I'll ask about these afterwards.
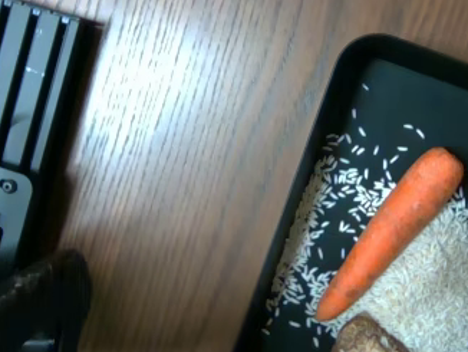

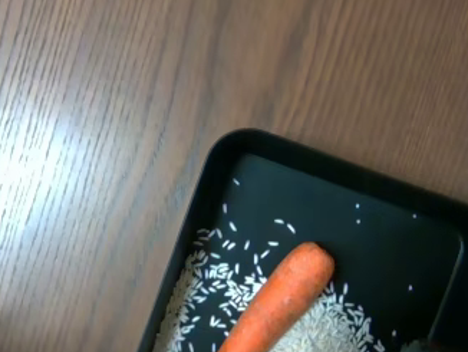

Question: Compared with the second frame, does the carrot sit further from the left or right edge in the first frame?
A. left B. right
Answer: A.

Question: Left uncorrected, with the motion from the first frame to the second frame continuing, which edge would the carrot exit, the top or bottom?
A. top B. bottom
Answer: B.

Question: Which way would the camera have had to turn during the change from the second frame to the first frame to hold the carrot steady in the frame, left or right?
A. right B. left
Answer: A.

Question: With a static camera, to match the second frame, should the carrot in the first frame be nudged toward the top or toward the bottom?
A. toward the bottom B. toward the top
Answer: A.

